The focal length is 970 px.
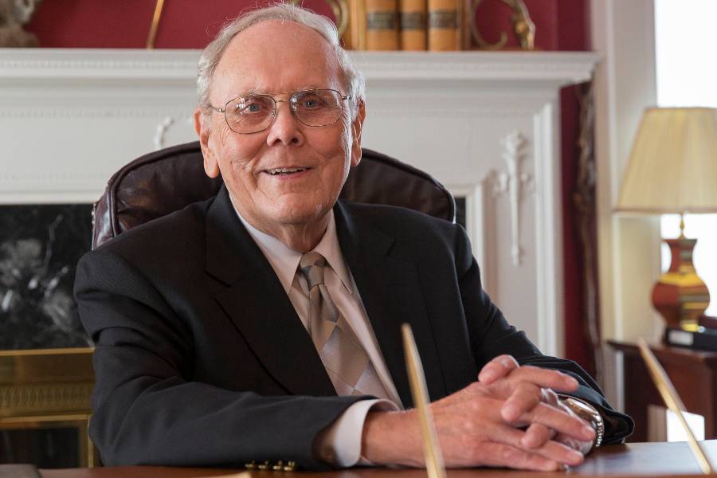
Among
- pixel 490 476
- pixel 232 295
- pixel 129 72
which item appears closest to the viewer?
pixel 490 476

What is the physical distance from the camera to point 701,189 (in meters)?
3.25

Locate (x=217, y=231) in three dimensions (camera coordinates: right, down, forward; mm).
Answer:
(-239, -13, 1633)

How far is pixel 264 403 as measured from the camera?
1.16m

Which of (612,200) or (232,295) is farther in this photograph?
(612,200)

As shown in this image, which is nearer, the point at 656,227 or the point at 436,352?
the point at 436,352

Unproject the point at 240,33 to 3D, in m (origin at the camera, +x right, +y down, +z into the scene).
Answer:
(-0.20, -0.35, 1.66)

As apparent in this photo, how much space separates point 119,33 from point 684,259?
211cm

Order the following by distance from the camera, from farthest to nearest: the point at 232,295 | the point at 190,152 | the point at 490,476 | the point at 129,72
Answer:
the point at 129,72
the point at 190,152
the point at 232,295
the point at 490,476

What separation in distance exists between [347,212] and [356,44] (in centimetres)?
166

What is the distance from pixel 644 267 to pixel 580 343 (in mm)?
378

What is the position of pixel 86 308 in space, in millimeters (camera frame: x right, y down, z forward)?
(-410, 105, 1455)

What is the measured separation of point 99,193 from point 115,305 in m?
1.99

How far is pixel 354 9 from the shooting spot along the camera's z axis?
3.38 m

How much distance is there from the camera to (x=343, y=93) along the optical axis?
5.63 feet

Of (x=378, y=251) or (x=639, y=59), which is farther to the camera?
(x=639, y=59)

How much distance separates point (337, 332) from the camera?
63.6 inches

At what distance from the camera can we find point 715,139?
330cm

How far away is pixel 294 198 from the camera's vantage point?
1.61 meters

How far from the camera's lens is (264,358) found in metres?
1.46

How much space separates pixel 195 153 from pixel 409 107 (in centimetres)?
166

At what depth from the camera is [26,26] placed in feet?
10.8

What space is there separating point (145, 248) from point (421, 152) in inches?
81.7
